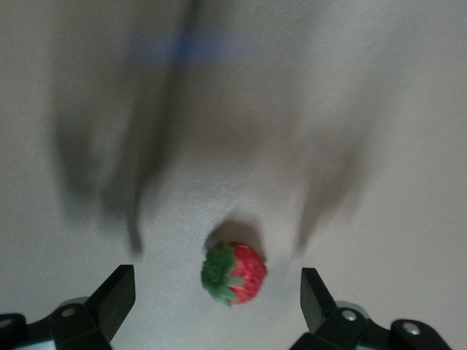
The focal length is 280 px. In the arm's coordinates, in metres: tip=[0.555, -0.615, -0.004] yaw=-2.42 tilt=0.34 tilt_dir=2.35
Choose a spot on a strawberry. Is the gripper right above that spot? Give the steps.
Strawberry: at (234, 273)
Spot straight below the gripper: (218, 284)
Gap right in the image ≈ 0.010 m
Gap up in the image ≈ 0.022 m
Image right, in the arm's axes = (cos(yaw), sin(yaw)) = (cos(-2.42), sin(-2.42)) = (-0.751, -0.661)
Image up, in the arm's axes = (-sin(yaw), cos(yaw)) = (0.661, -0.751)
Move = gap right × image right + gap up × image up = 0.010 × (-0.751, -0.661) + 0.022 × (0.661, -0.751) = (0.007, -0.023) m
New position = tip + move = (0.555, -0.615) + (0.007, -0.023) = (0.562, -0.638) m
Distance to move = √(0.007² + (-0.023)²) = 0.024 m
Lined up (within 0.02 m)? 0.024 ≥ 0.02, so no
